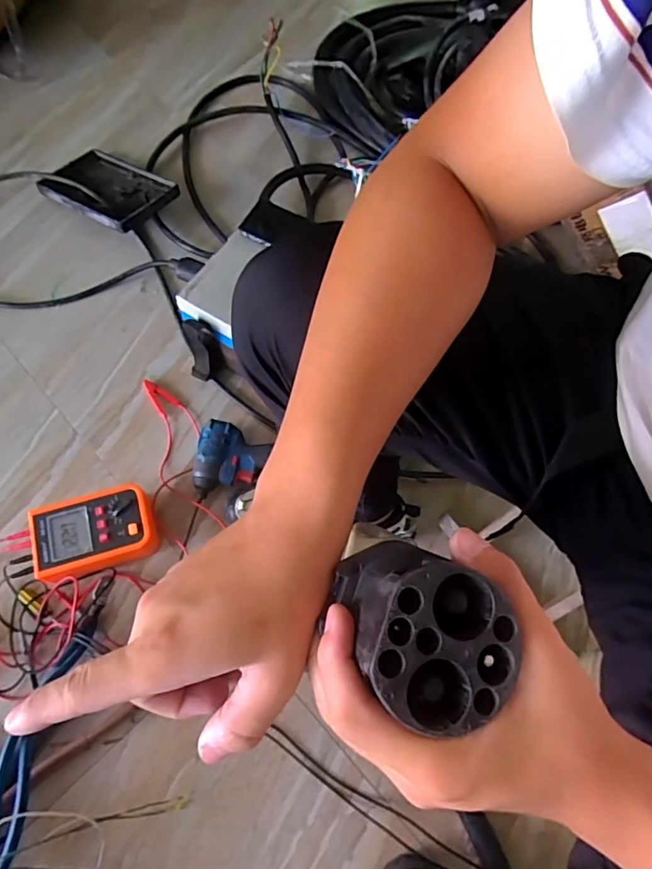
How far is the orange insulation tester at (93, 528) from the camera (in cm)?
73.5
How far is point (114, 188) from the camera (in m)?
0.972
